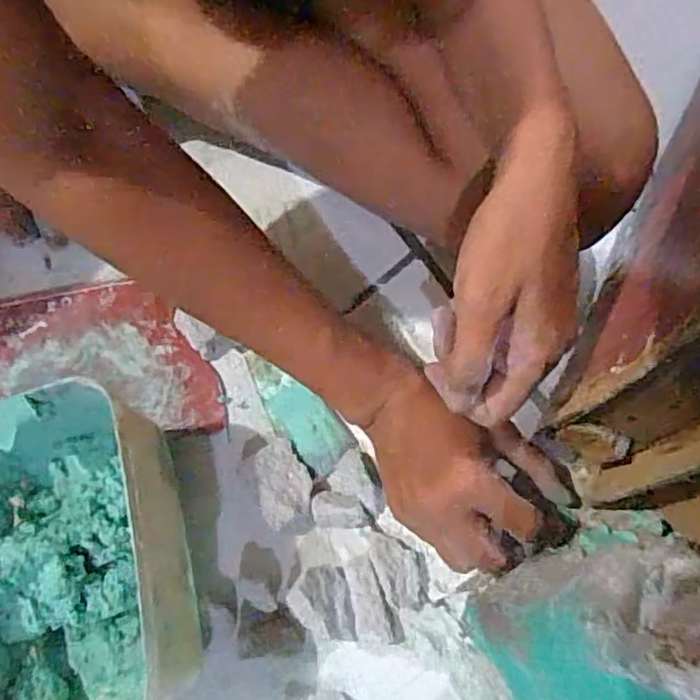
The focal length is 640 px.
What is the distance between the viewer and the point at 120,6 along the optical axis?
1.315ft

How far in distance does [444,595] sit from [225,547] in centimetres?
15.0

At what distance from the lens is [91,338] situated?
475 mm

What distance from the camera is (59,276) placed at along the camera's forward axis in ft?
1.622

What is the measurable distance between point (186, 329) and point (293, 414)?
0.342 ft

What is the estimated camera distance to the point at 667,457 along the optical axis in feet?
1.022

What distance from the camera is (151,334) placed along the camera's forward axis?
1.556 feet

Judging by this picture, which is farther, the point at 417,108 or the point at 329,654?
the point at 329,654

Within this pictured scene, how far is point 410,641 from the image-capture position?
0.400 m

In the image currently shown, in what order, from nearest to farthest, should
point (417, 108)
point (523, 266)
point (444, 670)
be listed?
1. point (523, 266)
2. point (417, 108)
3. point (444, 670)

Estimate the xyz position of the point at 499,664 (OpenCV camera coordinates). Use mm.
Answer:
(95, 200, 392)

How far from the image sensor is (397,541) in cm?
40.7

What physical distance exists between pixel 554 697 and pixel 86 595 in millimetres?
294

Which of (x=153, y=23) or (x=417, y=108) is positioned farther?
(x=153, y=23)

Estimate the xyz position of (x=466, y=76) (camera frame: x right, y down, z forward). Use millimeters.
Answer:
(56, -130, 323)

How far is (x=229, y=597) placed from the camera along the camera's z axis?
1.350ft

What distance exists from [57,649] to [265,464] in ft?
0.581

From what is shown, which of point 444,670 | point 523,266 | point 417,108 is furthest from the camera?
point 444,670

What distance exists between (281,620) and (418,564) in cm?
9.7

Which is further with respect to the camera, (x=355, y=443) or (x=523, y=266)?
(x=355, y=443)

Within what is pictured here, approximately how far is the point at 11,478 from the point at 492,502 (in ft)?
1.044

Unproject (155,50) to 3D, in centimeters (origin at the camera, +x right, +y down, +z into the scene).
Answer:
(-12.2, -18.6, 41.9)

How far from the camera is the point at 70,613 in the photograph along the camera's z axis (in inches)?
14.55
